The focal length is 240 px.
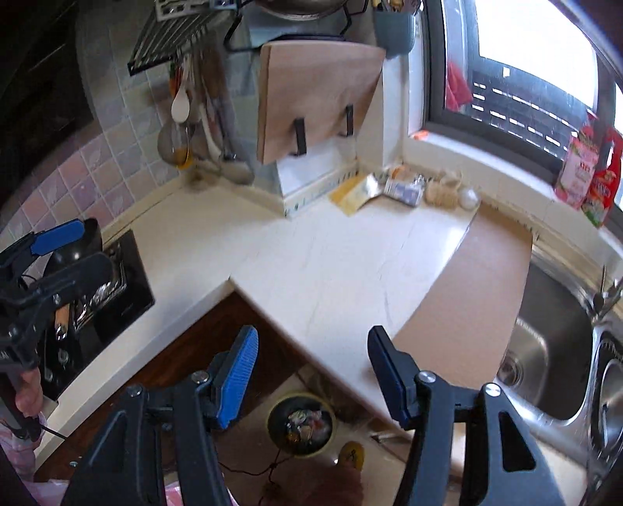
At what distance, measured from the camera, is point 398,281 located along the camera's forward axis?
0.36 meters

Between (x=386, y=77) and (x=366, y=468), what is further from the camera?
(x=366, y=468)

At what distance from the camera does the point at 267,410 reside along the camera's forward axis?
867 mm

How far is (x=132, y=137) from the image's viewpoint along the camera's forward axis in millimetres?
511

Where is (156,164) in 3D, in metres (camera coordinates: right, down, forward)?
(-0.527, -0.349, 0.629)

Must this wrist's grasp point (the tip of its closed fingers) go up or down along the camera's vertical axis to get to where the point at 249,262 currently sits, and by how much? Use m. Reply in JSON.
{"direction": "up", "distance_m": 0.045}

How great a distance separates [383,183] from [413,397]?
516mm

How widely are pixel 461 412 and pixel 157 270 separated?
558 mm

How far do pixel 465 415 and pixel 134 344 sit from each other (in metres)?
0.47

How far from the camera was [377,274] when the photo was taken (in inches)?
14.87

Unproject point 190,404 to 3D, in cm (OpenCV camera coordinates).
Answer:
(-3.9, 4.4, 6.0)

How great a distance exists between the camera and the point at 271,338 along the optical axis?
0.67 metres

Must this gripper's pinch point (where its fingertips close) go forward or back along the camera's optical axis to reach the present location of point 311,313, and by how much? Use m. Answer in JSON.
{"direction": "forward", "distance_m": 0.216}

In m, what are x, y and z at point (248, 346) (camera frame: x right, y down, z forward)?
(-0.029, 0.036, 0.101)

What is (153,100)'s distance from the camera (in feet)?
1.61

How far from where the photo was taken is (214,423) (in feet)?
0.20

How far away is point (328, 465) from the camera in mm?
687

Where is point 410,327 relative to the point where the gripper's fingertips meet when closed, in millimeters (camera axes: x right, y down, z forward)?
(134, 46, 172)

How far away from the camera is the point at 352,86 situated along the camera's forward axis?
36.6 centimetres

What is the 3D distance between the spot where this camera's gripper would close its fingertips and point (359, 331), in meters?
0.20

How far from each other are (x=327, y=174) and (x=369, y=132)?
0.16 m

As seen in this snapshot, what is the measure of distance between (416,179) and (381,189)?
11.7 cm

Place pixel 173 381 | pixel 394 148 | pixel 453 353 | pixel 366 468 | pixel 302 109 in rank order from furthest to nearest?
pixel 366 468, pixel 394 148, pixel 173 381, pixel 302 109, pixel 453 353

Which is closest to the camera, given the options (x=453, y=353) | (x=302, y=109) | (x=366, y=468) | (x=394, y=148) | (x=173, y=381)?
(x=453, y=353)

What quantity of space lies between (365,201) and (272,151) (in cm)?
22.0

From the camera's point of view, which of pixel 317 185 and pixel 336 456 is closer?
pixel 317 185

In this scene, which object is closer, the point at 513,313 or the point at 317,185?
the point at 513,313
